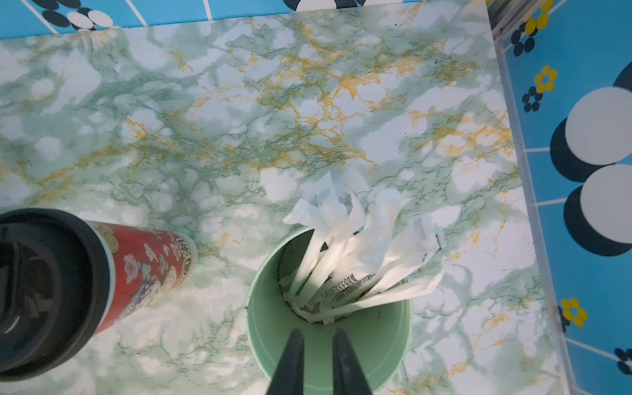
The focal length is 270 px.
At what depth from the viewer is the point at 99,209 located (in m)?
0.31

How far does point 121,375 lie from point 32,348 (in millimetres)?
208

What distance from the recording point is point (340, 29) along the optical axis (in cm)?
35.9

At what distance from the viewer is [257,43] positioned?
35.0cm

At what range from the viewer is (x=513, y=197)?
0.34 meters

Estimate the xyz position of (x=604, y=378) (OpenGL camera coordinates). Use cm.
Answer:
(33.7, -19.9, -32.3)

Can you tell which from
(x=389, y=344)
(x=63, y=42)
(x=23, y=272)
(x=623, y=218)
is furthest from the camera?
(x=63, y=42)

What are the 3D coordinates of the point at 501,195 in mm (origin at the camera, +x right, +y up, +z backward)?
(233, 2, -343)

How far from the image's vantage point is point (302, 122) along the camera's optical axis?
1.109 feet

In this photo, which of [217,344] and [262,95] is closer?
[217,344]

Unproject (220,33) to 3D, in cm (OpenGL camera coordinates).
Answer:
(-12.8, 20.4, -34.9)

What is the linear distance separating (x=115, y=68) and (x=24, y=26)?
11.8 cm

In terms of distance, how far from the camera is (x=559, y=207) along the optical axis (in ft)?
1.17

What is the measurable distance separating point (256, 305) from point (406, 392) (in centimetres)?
23.7

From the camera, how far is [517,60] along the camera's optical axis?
0.40 m

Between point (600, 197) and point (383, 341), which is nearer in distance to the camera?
point (383, 341)

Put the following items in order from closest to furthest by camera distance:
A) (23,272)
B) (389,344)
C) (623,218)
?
(23,272) < (389,344) < (623,218)

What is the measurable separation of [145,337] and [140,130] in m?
0.23

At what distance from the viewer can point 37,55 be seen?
1.086 feet

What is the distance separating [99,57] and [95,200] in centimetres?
17.5

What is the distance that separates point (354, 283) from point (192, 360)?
8.96 inches

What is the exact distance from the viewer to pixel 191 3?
0.33 metres

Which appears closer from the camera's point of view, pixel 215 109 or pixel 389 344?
pixel 389 344
